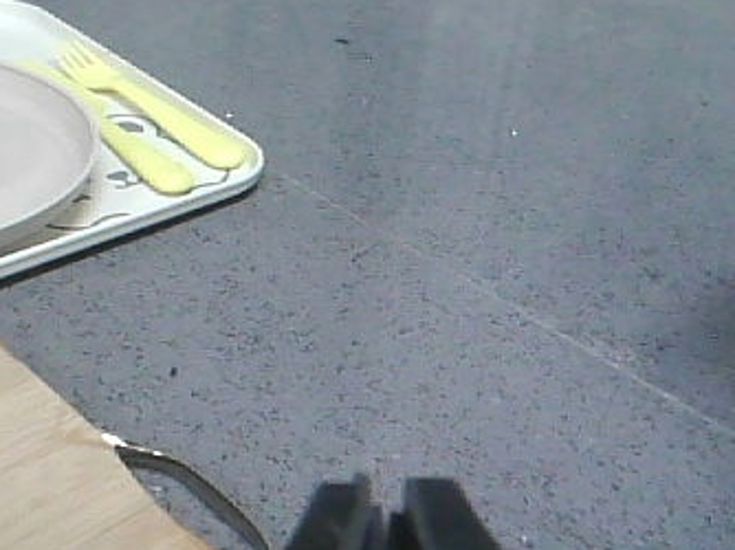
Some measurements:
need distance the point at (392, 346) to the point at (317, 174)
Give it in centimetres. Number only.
15
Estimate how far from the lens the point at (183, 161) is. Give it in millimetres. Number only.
584
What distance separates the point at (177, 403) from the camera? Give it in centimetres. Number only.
43
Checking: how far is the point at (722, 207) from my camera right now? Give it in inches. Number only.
25
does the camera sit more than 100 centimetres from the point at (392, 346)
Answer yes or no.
no
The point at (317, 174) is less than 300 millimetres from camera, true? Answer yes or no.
no
